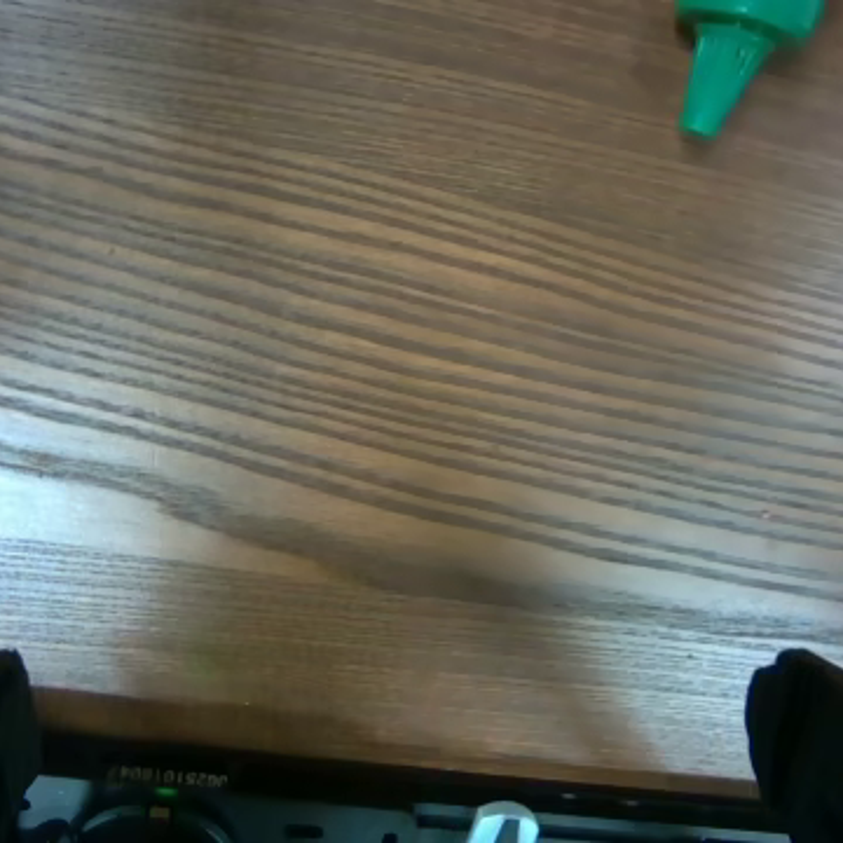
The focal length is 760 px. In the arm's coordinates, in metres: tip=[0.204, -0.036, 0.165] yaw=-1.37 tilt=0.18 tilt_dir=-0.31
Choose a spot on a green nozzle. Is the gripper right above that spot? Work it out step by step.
Green nozzle: pixel (736, 57)
Spot straight below the gripper: (355, 367)
Offset right in the picture: about 0.114 m
Offset up in the picture: about 0.099 m
Picture right, in the arm's axes = (cos(yaw), sin(yaw)) = (cos(-1.37), sin(-1.37)) = (0.199, -0.980)
Picture up, in the arm's axes = (-sin(yaw), cos(yaw)) = (0.980, 0.199)
Move = offset right * picture right + offset up * picture up = 0.114 * (0.199, -0.980) + 0.099 * (0.980, 0.199) = (0.120, -0.092) m
Goal = tip + move = (0.204, -0.036) + (0.120, -0.092) = (0.324, -0.128) m
Length of the move = sqrt(0.120^2 + (-0.092)^2) = 0.151 m
Lined up (within 0.02 m)? 0.151 >= 0.02, so no
